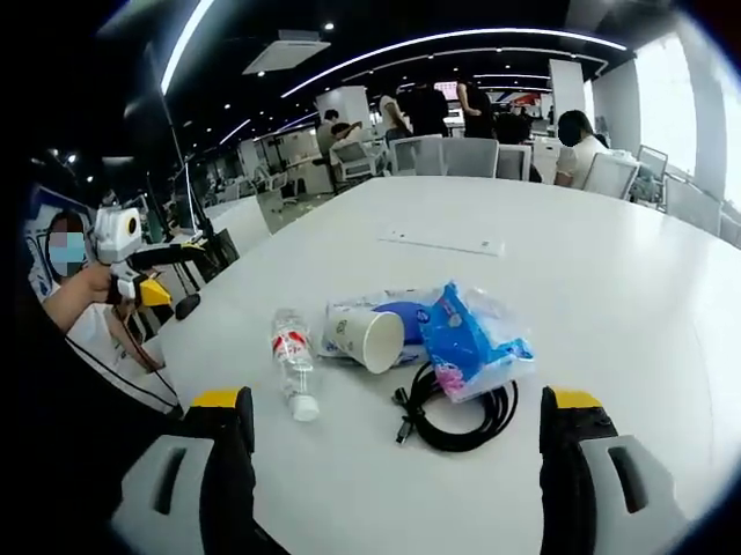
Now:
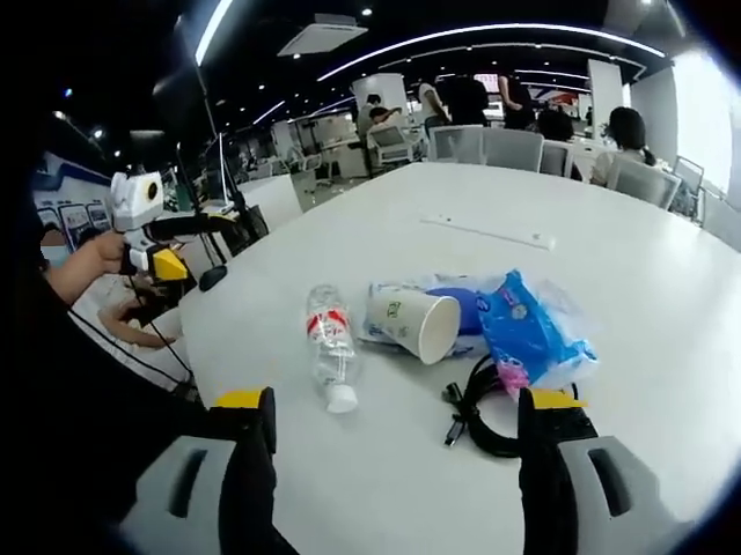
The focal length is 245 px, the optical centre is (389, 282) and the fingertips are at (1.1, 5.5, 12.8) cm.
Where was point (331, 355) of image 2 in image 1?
[294, 370]
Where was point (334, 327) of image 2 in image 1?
[294, 346]
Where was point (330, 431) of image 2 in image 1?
[296, 438]
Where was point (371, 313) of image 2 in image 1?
[327, 332]
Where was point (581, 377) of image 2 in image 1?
[521, 375]
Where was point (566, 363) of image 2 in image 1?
[493, 364]
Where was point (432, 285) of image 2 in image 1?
[382, 300]
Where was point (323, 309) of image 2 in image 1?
[285, 330]
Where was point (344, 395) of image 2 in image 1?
[307, 405]
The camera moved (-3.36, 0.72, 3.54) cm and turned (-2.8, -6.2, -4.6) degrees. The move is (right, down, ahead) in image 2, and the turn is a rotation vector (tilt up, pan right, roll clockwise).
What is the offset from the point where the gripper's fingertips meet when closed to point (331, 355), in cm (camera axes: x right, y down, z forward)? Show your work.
In image 1: (294, 370)
Lens distortion: too large to triangulate
Estimated depth ≈ 25.0 cm
Right of the camera ≈ -6.2 cm
Down from the camera ≈ 7.9 cm
From the fingertips = (right, down, depth) - fingertips = (-6.2, 7.9, 25.0) - (1.1, 5.5, 12.8) = (-7.3, 2.4, 12.2) cm
Between the fingers? no
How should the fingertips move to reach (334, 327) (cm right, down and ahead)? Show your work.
In image 1: (294, 346)
Lens distortion: too large to triangulate
Estimated depth ≈ 27.3 cm
Right of the camera ≈ -6.4 cm
Down from the camera ≈ 5.2 cm
From the fingertips = (right, down, depth) - fingertips = (-6.4, 5.2, 27.3) - (1.1, 5.5, 12.8) = (-7.5, -0.3, 14.5) cm
Between the fingers? no
